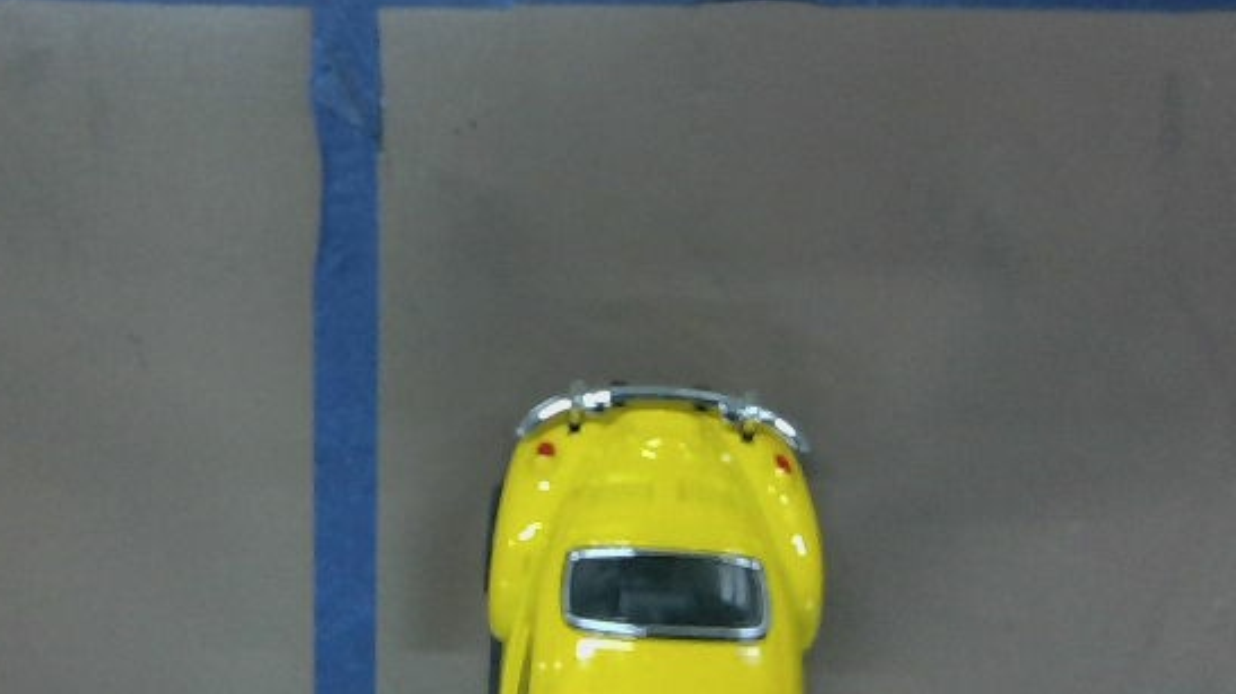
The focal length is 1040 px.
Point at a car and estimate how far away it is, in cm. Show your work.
Pixel: (656, 552)
Opposite edges: (499, 655), (802, 668)
Span in pixels = √((802 - 499)² + (668 - 655)²) = 303 px
Real span ≈ 4.0 cm
Depth = focal length × real span / span in pixels = 1040 × 4.0 / 303 = 13.7 cm
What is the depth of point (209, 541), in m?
0.17
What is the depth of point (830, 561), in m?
0.17
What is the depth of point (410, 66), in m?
0.16
